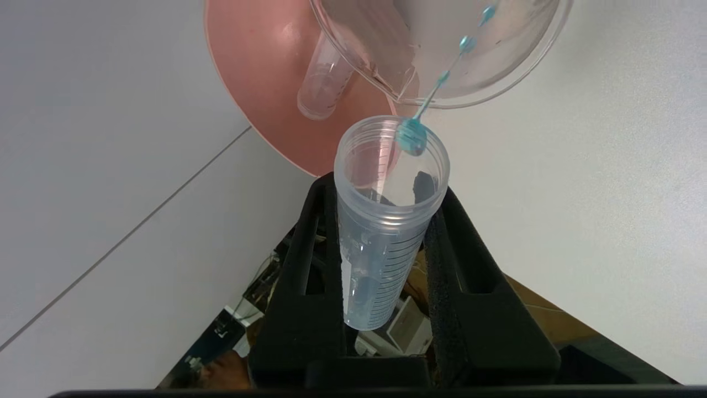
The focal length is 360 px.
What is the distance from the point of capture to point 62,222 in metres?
0.290

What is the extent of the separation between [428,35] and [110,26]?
0.214 meters

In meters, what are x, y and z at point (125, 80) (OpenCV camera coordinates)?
(-0.172, -0.089, 0.270)

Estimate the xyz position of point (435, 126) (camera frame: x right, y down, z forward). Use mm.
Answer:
(68, -56, 283)

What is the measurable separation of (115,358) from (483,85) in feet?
1.847

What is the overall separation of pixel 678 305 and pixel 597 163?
0.142 metres

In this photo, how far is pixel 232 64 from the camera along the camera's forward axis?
10.12 inches

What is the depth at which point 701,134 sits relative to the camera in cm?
17.7

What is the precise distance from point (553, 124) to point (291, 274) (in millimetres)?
206

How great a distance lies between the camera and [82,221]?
0.306 metres

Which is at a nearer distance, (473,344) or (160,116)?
(473,344)

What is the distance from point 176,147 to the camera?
355mm

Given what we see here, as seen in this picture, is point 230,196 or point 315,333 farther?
point 230,196

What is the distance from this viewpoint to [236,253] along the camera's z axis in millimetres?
623

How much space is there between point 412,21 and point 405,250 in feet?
0.576

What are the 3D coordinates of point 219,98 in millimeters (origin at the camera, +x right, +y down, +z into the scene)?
(-137, -103, 372)

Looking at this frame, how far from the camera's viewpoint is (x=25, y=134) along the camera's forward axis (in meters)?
0.231

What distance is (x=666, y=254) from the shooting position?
0.238 metres

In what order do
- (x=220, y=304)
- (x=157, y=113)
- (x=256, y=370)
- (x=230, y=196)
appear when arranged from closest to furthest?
(x=256, y=370)
(x=157, y=113)
(x=230, y=196)
(x=220, y=304)

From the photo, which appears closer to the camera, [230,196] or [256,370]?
[256,370]

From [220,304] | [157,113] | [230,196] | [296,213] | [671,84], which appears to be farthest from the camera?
[296,213]

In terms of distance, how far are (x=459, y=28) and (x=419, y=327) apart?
2.979m

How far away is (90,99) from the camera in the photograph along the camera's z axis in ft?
0.839
